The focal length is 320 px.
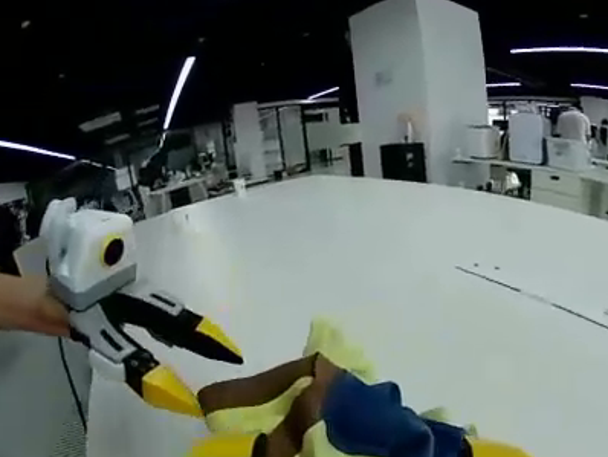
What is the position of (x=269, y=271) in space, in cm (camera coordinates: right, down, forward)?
(-6.3, 7.7, 58.8)

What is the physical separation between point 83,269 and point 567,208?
7.900ft

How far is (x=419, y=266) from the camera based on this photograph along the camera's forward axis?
0.501 m

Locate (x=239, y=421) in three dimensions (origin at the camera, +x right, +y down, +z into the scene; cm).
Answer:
(-4.1, 10.6, 15.7)

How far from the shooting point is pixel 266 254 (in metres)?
0.685

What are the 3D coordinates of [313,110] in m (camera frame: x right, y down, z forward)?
(0.132, -2.371, 6.193)

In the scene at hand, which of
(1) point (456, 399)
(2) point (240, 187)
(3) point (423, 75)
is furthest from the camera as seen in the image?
(3) point (423, 75)

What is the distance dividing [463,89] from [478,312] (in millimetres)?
3044

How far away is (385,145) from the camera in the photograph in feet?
9.256

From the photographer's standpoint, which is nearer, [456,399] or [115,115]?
[456,399]

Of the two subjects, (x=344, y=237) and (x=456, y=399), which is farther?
(x=344, y=237)

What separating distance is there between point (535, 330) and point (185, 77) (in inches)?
214.52

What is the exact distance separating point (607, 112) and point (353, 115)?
4.968 metres

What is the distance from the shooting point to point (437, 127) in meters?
2.612

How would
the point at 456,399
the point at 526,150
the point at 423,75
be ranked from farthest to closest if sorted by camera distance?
the point at 423,75 → the point at 526,150 → the point at 456,399

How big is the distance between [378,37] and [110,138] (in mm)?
5211

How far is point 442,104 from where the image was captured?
2596mm

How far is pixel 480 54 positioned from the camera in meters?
2.686

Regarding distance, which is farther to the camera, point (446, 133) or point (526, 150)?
point (446, 133)

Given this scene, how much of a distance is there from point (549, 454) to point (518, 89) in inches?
267.16

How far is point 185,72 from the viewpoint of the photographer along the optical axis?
14.298 ft

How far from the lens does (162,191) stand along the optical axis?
488.2cm

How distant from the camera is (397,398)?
0.602 feet
